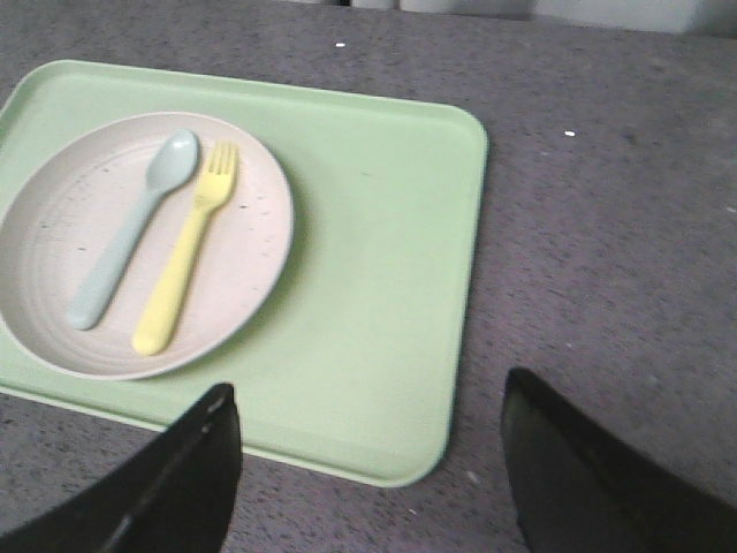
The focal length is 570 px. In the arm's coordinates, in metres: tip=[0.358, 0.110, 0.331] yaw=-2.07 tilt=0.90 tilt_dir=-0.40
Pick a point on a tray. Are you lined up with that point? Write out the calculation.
Tray: at (341, 368)
Where the gripper would land if lowered vertically: (427, 529)
Error right in the image ≈ -0.046 m
Error up in the image ≈ 0.089 m
Image right, in the arm's axes = (cos(yaw), sin(yaw)) = (cos(-2.07), sin(-2.07)) = (-0.479, -0.878)
Image up, in the arm's axes = (-sin(yaw), cos(yaw)) = (0.878, -0.479)
Move = error right × image right + error up × image up = -0.046 × (-0.479, -0.878) + 0.089 × (0.878, -0.479) = (0.100, -0.002) m
New position = tip + move = (0.358, 0.110) + (0.100, -0.002) = (0.458, 0.108) m
Length of the move = √(0.100² + (-0.002)²) = 0.100 m
Lined up (within 0.02 m)? 0.100 ≥ 0.02, so no
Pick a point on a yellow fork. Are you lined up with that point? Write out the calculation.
Yellow fork: at (215, 183)
Where the gripper would land if lowered vertically: (427, 529)
Error right in the image ≈ -0.137 m
Error up in the image ≈ 0.226 m
Image right, in the arm's axes = (cos(yaw), sin(yaw)) = (cos(-2.07), sin(-2.07)) = (-0.479, -0.878)
Image up, in the arm's axes = (-sin(yaw), cos(yaw)) = (0.878, -0.479)
Move = error right × image right + error up × image up = -0.137 × (-0.479, -0.878) + 0.226 × (0.878, -0.479) = (0.264, 0.012) m
New position = tip + move = (0.358, 0.110) + (0.264, 0.012) = (0.622, 0.122) m
Length of the move = √(0.264² + 0.012²) = 0.264 m
Lined up (within 0.02 m)? 0.264 ≥ 0.02, so no
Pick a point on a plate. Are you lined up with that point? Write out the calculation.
Plate: at (60, 224)
Where the gripper would land if lowered vertically: (427, 529)
Error right in the image ≈ -0.247 m
Error up in the image ≈ 0.201 m
Image right, in the arm's axes = (cos(yaw), sin(yaw)) = (cos(-2.07), sin(-2.07)) = (-0.479, -0.878)
Image up, in the arm's axes = (-sin(yaw), cos(yaw)) = (0.878, -0.479)
Move = error right × image right + error up × image up = -0.247 × (-0.479, -0.878) + 0.201 × (0.878, -0.479) = (0.295, 0.121) m
New position = tip + move = (0.358, 0.110) + (0.295, 0.121) = (0.653, 0.231) m
Length of the move = √(0.295² + 0.121²) = 0.319 m
Lined up (within 0.02 m)? 0.319 ≥ 0.02, so no
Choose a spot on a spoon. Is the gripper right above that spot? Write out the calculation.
Spoon: at (173, 166)
Where the gripper would land if lowered vertically: (427, 529)
Error right in the image ≈ -0.168 m
Error up in the image ≈ 0.240 m
Image right, in the arm's axes = (cos(yaw), sin(yaw)) = (cos(-2.07), sin(-2.07)) = (-0.479, -0.878)
Image up, in the arm's axes = (-sin(yaw), cos(yaw)) = (0.878, -0.479)
Move = error right × image right + error up × image up = -0.168 × (-0.479, -0.878) + 0.240 × (0.878, -0.479) = (0.291, 0.033) m
New position = tip + move = (0.358, 0.110) + (0.291, 0.033) = (0.649, 0.143) m
Length of the move = √(0.291² + 0.033²) = 0.293 m
Lined up (within 0.02 m)? 0.293 ≥ 0.02, so no
